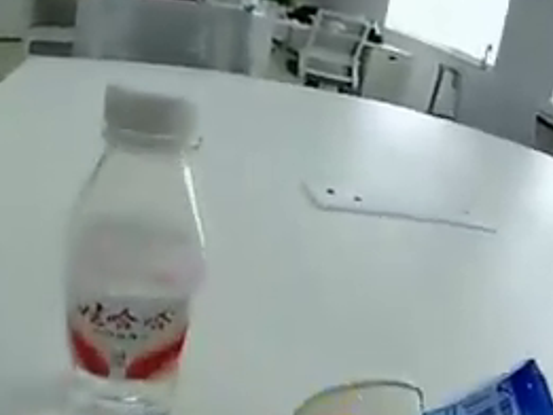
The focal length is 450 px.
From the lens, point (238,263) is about 35.7 cm away.
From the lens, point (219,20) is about 100.7 cm away.
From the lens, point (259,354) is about 27.5 cm away.
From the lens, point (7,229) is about 31.2 cm away.
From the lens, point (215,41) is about 101.2 cm away.
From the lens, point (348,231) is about 45.3 cm away.
